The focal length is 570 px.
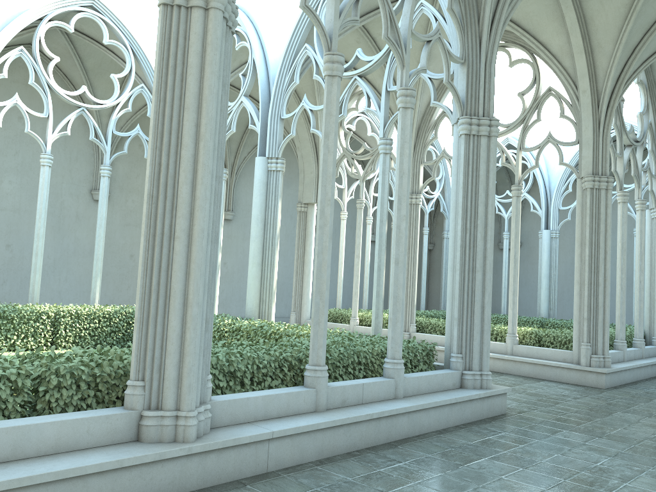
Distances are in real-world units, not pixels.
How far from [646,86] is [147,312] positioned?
1385 cm

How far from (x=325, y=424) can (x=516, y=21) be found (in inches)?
379

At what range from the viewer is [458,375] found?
756 centimetres

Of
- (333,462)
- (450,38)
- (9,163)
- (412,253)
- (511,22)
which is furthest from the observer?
(9,163)

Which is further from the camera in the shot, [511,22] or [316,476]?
[511,22]

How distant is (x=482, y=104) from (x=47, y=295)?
1325 cm

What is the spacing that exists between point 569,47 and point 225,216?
1254 centimetres

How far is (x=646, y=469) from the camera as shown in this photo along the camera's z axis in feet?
18.2

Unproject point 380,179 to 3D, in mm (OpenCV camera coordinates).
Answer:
(856, -1084, 9202)

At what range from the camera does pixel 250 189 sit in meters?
21.0

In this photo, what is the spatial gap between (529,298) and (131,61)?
1922 cm

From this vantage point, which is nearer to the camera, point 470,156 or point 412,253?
point 470,156

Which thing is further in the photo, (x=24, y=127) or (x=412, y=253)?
(x=24, y=127)

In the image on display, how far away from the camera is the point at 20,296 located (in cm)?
1542

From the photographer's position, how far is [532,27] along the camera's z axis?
1146cm

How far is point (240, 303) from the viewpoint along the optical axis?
67.7 feet

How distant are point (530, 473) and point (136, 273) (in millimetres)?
14888

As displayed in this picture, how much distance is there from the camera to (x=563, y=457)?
19.1 feet

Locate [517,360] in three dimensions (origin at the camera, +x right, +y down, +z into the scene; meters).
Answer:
(3.93, 2.39, 11.80)

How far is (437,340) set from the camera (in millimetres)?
13561

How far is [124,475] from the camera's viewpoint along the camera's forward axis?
3.96 m

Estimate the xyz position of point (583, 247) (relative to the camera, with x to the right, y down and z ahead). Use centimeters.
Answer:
(503, 3, 1118)

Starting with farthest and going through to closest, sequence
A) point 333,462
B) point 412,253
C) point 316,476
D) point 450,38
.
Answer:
1. point 412,253
2. point 450,38
3. point 333,462
4. point 316,476
